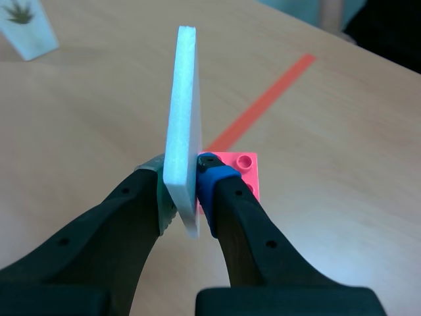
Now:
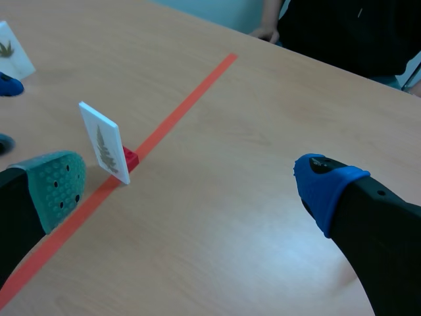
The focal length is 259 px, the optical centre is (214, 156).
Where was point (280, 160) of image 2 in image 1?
[388, 220]
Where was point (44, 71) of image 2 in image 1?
[69, 48]
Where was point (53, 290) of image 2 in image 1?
out of view
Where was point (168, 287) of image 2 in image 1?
out of view
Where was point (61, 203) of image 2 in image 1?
on the gripper
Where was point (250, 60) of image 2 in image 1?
[333, 66]
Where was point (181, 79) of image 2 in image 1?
[243, 79]
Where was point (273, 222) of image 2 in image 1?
out of view
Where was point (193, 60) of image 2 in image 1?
[258, 56]
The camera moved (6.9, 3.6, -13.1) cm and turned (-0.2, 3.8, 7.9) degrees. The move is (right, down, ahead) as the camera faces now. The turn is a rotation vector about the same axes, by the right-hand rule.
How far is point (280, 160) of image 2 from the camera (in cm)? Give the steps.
Match in image 1: (388, 220)
Lens distortion: small
Without the rotation = (388, 220) rotated by (0.2, -3.8, -7.9) degrees = (371, 194)
Shift in x = 371 - 280 = 91 px
Pixels from centre = 371 - 214 = 157 px
Depth = (focal length * move right - pixels from centre * move ahead) / shift = (259 * 6.9 - 157 * (-13.1)) / 91 = (1787.1 - (-2056.7)) / 91 = 3843.8 / 91 = 42.2 cm
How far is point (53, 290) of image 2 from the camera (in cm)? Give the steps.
Match in image 1: out of view, so can't triangulate
Depth by eye: about 28.3 cm
